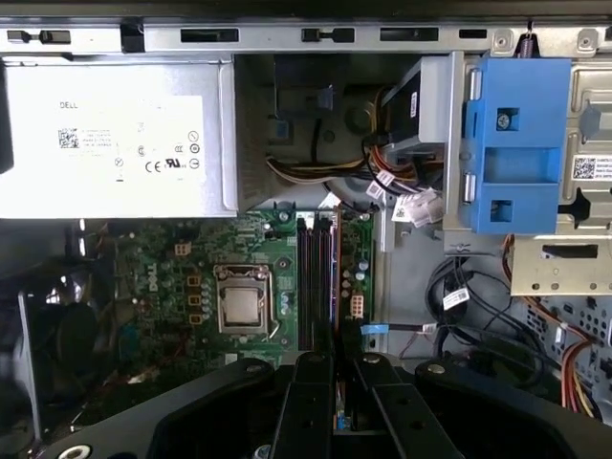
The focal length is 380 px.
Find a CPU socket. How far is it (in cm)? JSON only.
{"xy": [245, 301], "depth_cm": 34.7}
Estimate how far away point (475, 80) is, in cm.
17.8
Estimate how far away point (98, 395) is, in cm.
32.9
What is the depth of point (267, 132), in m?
0.336
